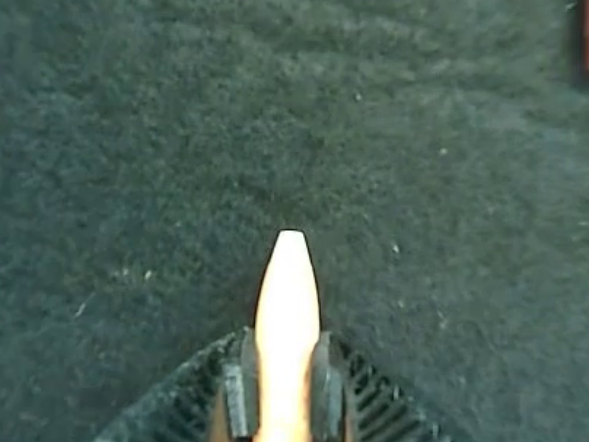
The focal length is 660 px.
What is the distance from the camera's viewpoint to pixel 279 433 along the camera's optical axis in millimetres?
131

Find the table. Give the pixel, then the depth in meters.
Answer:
(73, 117), 0.144 meters

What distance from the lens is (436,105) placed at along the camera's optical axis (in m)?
0.140

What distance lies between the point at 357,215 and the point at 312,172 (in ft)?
0.045

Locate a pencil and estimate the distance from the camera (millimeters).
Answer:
(286,292), 130 millimeters

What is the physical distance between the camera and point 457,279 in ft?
0.481

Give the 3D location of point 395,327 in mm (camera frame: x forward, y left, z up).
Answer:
(149, -23, -25)

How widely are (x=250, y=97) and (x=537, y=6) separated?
63mm

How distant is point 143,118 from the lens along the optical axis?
0.471 ft

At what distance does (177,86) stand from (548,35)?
7.9 centimetres

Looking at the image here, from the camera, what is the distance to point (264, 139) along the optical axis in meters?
0.143

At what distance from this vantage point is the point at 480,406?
15.1 centimetres

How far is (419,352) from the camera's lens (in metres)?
0.150

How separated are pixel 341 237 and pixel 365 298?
1.5 cm

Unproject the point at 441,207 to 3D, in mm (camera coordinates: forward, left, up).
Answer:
(144, -33, 3)

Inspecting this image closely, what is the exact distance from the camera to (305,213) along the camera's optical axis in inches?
5.74
